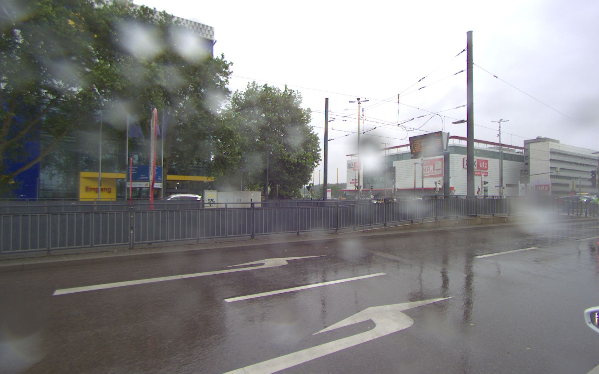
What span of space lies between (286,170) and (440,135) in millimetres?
28174

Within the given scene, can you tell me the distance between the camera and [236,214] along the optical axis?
315 inches

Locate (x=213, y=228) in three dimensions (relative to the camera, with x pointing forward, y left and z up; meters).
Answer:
(7.69, 2.20, -0.95)

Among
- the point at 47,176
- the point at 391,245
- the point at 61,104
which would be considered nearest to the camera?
the point at 391,245

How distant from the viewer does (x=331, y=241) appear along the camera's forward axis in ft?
28.8

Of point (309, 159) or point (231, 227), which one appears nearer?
point (231, 227)

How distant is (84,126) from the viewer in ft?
103

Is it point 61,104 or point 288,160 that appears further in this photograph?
point 288,160

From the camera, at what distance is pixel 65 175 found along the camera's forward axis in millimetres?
45630

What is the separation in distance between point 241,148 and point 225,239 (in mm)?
35754

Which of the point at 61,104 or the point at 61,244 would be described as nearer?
the point at 61,244

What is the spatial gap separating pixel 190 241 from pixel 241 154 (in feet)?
100

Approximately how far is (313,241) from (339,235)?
1.01m

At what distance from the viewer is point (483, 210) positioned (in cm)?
1410

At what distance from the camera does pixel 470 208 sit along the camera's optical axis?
44.7 ft

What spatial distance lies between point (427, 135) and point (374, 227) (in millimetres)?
5520

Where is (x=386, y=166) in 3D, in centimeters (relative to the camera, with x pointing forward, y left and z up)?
(4755, -1312, 336)

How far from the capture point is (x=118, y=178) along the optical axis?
50.0 metres

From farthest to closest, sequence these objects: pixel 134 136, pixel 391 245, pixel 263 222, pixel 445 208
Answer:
1. pixel 134 136
2. pixel 445 208
3. pixel 391 245
4. pixel 263 222

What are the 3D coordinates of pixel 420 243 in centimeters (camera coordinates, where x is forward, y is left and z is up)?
(1177, -455, -200)

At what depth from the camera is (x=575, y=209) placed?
1999 cm

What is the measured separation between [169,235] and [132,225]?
0.82 meters

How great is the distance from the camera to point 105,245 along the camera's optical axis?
671 cm
